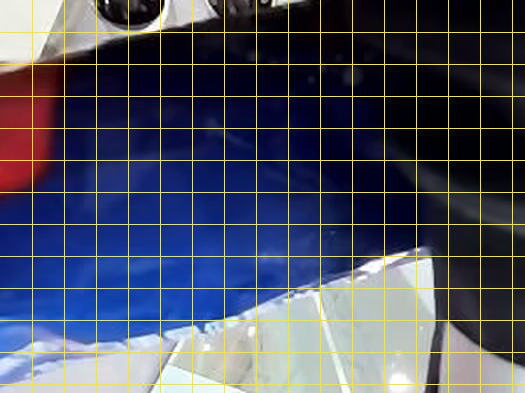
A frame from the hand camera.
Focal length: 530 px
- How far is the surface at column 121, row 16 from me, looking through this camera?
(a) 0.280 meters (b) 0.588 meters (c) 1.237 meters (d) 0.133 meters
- d
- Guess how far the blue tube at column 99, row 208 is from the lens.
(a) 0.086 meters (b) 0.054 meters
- a
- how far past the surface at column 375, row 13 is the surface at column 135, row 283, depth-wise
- 0.027 meters.
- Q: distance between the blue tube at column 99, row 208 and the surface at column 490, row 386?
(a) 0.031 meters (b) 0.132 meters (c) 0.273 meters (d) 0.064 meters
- d
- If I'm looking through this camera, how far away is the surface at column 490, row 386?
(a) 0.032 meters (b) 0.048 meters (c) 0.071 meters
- c
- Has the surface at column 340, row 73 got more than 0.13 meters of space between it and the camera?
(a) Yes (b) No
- b
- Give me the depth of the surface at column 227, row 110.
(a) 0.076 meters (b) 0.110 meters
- a
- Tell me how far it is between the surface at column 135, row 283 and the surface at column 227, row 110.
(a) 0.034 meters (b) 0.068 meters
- a
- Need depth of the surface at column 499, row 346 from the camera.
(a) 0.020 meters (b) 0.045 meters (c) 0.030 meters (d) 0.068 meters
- d
